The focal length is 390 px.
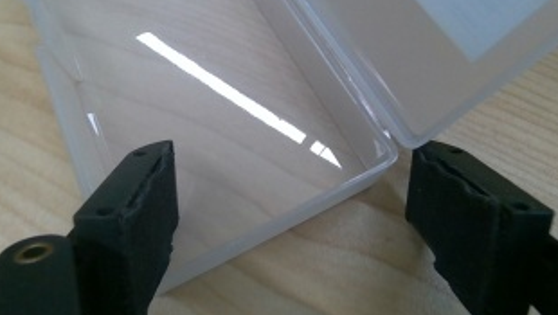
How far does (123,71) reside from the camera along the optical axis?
124 millimetres

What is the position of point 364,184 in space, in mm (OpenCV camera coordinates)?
(24, 7, 111)

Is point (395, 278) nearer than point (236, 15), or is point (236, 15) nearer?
point (395, 278)

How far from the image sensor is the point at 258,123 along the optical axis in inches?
4.66

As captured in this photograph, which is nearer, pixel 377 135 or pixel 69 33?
pixel 377 135

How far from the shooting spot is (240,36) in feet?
0.426

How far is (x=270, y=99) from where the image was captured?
12.1 centimetres

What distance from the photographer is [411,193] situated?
0.093m

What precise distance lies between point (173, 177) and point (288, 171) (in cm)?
3.8

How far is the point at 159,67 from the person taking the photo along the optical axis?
0.125 m

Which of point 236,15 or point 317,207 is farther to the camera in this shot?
point 236,15

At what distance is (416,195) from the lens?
0.288 feet

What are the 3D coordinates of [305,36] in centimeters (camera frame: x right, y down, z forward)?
(0.8, -3.5, 11.2)

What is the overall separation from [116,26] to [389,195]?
105mm

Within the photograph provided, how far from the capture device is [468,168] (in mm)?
77

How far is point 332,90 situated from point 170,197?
0.169 feet

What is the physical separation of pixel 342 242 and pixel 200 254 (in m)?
0.038

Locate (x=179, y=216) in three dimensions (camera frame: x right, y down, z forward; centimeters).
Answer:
(-2.7, 1.6, 10.5)

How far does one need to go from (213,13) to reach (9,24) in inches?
2.80

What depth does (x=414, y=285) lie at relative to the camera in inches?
4.06
